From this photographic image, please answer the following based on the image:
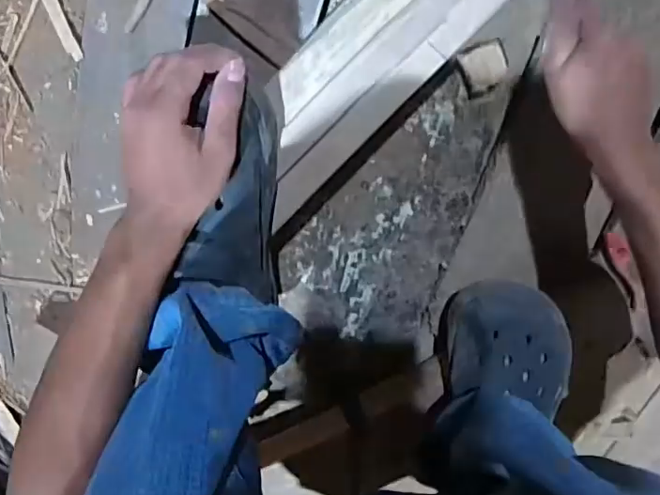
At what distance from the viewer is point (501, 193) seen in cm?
51.9

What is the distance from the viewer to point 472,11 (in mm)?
381

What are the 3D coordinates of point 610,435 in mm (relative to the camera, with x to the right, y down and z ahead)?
(367, 268, 690)

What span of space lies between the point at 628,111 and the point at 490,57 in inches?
5.48

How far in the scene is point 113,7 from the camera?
454 mm

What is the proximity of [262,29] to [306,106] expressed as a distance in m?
0.087

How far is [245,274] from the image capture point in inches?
16.66

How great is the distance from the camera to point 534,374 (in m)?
0.500

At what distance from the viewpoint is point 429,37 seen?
39.5 centimetres

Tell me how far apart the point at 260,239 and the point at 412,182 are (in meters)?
0.160

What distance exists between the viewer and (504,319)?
1.613 ft

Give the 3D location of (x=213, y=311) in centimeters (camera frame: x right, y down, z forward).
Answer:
(-7.9, 4.4, 38.5)

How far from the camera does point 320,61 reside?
41.2 centimetres

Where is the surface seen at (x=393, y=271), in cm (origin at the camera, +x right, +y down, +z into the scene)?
(6.3, 2.4, 57.7)

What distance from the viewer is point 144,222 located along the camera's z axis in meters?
0.352
